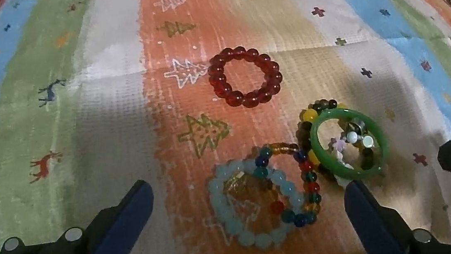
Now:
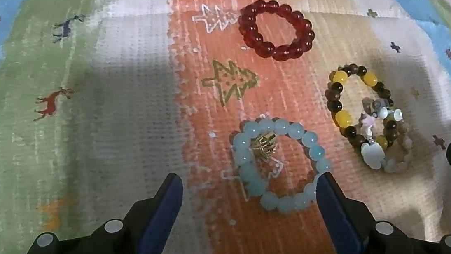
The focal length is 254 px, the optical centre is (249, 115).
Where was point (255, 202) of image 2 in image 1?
[235, 242]
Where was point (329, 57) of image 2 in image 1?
[299, 94]
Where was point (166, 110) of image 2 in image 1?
[147, 167]
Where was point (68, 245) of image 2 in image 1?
on the gripper
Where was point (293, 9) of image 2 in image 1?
[260, 52]
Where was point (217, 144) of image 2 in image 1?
[196, 195]
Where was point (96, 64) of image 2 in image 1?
[80, 127]
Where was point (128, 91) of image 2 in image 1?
[111, 152]
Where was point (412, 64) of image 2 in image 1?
[385, 84]
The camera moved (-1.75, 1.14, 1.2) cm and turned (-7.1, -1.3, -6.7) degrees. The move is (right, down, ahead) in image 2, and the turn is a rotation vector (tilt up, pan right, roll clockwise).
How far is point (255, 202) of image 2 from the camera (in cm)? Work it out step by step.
Same point in image 1: (235, 242)
Lens distortion: too large to triangulate
Depth by eye ≈ 15.3 cm
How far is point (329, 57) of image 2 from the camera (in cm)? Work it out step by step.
Same point in image 1: (299, 94)
Lens distortion: too large to triangulate
Depth by eye ≈ 22.1 cm
